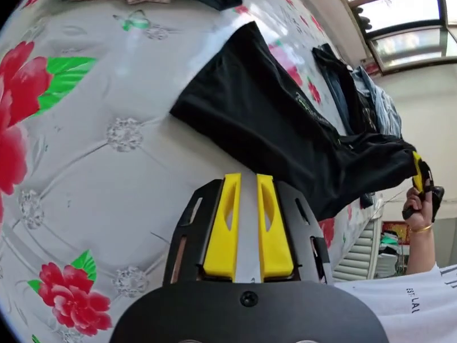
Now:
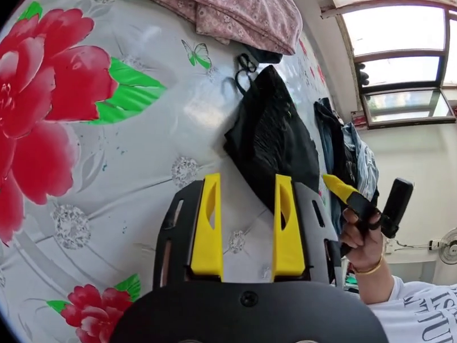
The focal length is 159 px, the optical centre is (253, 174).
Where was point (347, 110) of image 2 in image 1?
[356, 59]
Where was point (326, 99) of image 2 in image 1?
[327, 45]
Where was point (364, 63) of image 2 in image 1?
[361, 7]
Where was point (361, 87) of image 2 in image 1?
[365, 32]
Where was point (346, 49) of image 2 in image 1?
out of view
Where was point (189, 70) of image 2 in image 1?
[122, 36]
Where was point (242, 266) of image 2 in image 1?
hidden
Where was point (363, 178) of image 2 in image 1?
[384, 125]
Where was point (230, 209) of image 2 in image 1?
[193, 167]
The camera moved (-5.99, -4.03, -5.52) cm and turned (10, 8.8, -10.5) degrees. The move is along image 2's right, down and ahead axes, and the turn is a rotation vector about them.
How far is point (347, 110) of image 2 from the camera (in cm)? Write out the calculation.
Match in image 1: (356, 59)
Lens distortion: too large to triangulate
Estimated depth: about 208.4 cm
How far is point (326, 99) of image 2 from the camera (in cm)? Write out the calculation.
Match in image 1: (327, 45)
Lens distortion: too large to triangulate
Estimated depth: about 89.2 cm
